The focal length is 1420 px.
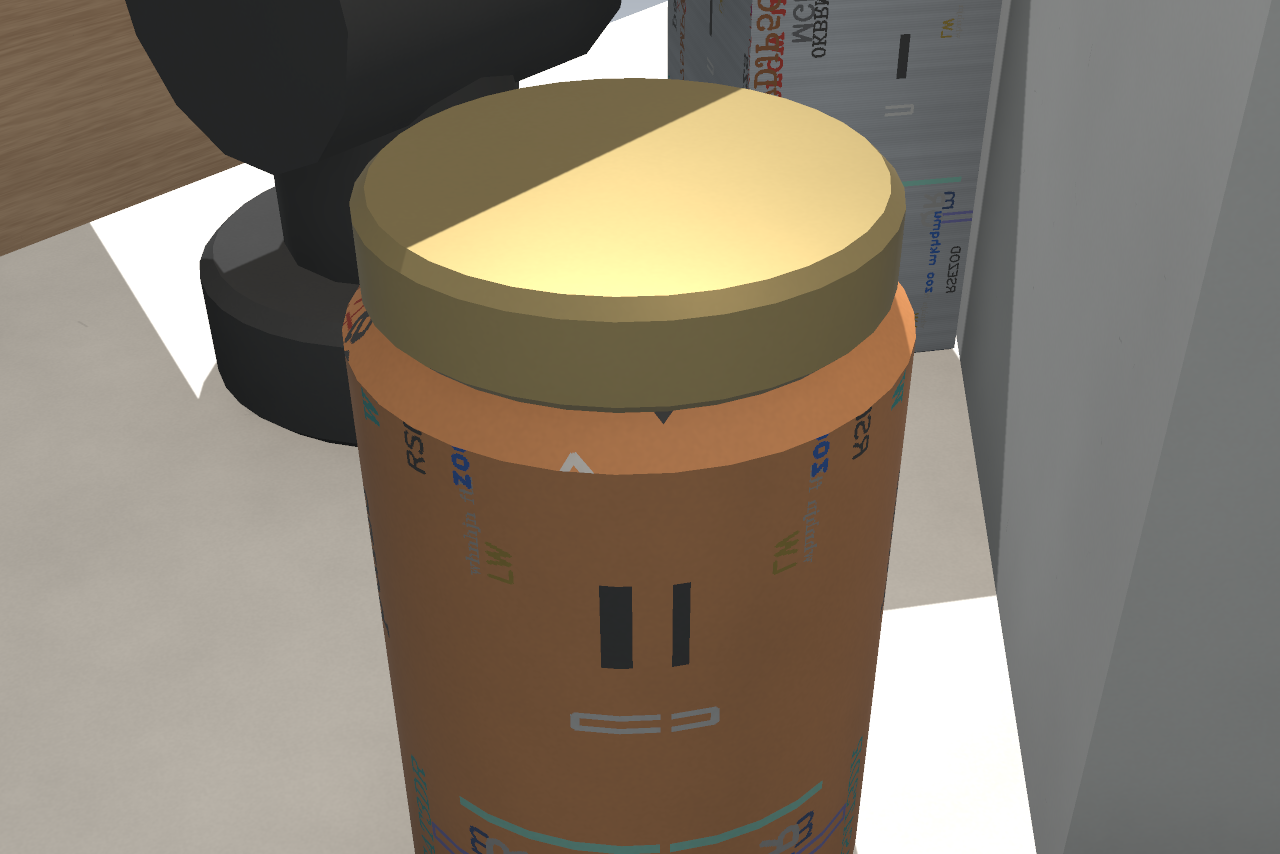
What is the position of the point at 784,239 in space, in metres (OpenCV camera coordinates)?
(0.017, -0.022, 0.165)

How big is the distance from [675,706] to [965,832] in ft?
0.307

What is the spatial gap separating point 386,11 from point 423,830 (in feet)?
0.528

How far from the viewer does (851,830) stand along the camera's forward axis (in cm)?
22.8

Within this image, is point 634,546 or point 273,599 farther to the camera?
point 273,599

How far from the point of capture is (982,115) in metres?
0.349

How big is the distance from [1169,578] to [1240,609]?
0.037ft

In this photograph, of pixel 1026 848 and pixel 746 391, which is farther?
pixel 1026 848

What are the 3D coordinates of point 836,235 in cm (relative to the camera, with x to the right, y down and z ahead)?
(2.3, -2.2, 16.5)

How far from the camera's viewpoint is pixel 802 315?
6.28 inches

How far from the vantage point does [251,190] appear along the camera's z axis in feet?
1.555

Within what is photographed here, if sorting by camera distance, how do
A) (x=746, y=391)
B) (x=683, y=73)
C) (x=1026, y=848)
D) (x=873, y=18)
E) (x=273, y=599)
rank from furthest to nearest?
(x=683, y=73)
(x=873, y=18)
(x=273, y=599)
(x=1026, y=848)
(x=746, y=391)

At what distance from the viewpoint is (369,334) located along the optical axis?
18.0 cm

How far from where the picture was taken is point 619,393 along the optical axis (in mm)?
158

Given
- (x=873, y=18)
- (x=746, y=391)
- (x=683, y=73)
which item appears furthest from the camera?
(x=683, y=73)

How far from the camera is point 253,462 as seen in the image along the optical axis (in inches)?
13.55

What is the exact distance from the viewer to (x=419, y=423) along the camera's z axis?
168mm

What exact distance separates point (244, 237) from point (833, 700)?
0.755 feet

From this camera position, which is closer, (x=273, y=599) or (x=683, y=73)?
(x=273, y=599)

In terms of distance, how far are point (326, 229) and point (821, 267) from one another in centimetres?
20.5

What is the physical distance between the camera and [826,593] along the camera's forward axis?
0.600ft

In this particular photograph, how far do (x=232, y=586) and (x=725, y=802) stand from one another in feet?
0.494

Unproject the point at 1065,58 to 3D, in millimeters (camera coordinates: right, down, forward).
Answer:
(78, -67, 259)
